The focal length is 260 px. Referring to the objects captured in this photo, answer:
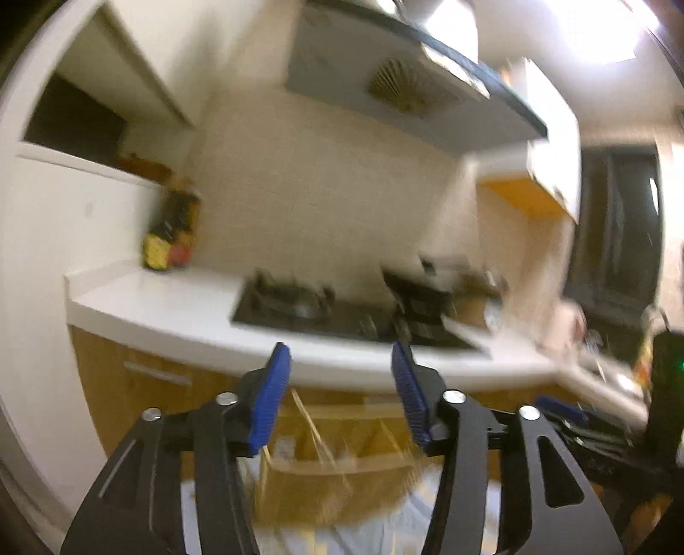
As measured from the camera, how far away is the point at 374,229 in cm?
105.5

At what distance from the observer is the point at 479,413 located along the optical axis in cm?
6.6

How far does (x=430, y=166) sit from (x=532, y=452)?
121.7cm

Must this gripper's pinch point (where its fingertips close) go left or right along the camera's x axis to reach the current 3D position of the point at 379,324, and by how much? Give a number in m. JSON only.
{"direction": "right", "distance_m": 0.108}

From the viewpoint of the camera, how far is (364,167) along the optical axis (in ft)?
3.236

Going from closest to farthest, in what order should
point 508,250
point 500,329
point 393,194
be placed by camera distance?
point 393,194
point 500,329
point 508,250

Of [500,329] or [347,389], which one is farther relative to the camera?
[500,329]

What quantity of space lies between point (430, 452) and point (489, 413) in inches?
0.89

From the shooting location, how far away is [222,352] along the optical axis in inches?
15.43

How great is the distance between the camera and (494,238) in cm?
123.9

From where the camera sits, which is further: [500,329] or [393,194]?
[500,329]

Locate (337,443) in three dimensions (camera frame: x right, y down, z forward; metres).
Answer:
(-0.006, 0.180, 0.258)

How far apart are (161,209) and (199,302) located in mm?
437

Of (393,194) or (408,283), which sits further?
(393,194)

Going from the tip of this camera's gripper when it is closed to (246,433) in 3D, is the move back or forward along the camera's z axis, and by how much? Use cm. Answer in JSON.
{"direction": "back", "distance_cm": 6.6}

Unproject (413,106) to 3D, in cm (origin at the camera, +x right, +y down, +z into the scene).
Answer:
(26.0, -65.0, 77.5)

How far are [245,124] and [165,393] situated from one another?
93.0 centimetres

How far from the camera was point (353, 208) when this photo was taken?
101.2 cm

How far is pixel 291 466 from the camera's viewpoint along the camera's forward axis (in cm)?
17.0

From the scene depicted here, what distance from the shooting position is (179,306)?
0.470 meters

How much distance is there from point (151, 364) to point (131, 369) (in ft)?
0.186

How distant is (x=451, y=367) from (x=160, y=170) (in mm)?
1004

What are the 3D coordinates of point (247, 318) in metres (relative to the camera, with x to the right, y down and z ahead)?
(-0.199, 0.072, 0.529)

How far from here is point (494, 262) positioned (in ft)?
4.164

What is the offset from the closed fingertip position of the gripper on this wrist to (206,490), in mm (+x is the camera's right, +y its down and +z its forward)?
(-32, 14, -89)

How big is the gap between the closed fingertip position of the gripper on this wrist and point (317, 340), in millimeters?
408

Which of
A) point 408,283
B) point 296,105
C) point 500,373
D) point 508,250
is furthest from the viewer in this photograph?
point 508,250
